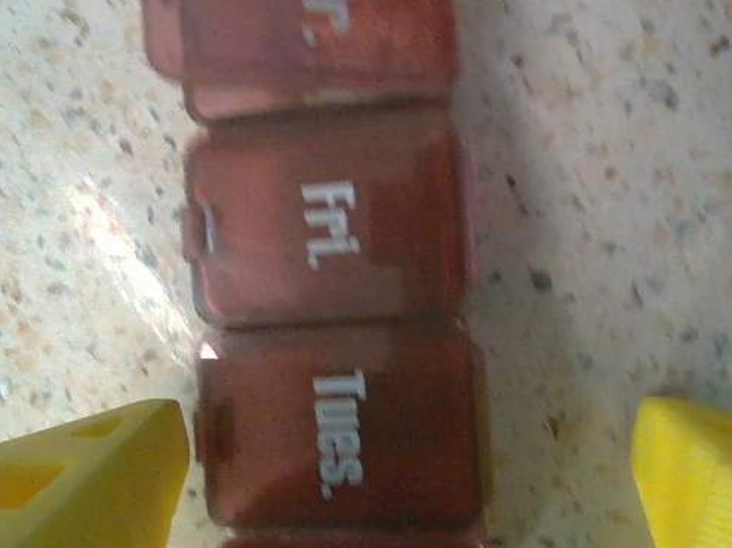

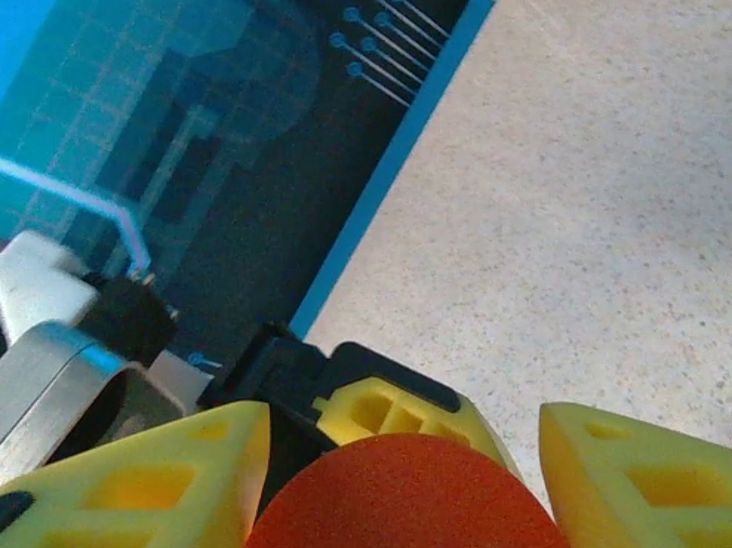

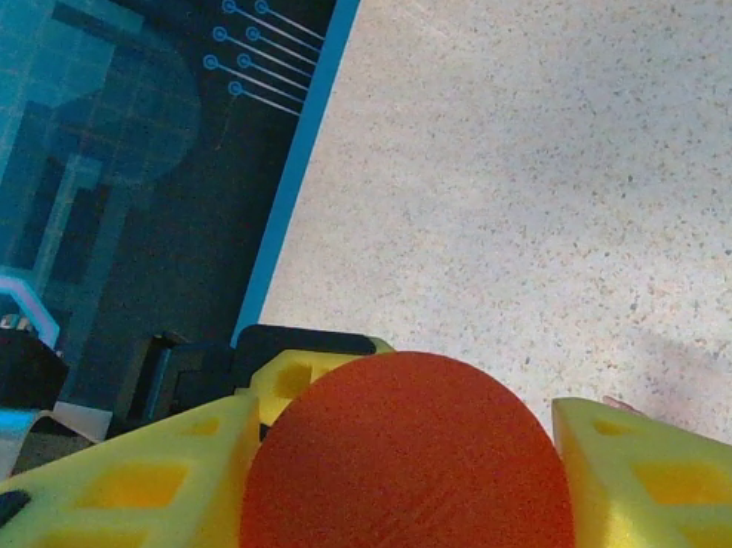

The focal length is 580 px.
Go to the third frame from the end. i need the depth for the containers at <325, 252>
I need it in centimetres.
8.3

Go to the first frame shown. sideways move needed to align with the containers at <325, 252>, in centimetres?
left by 1.2

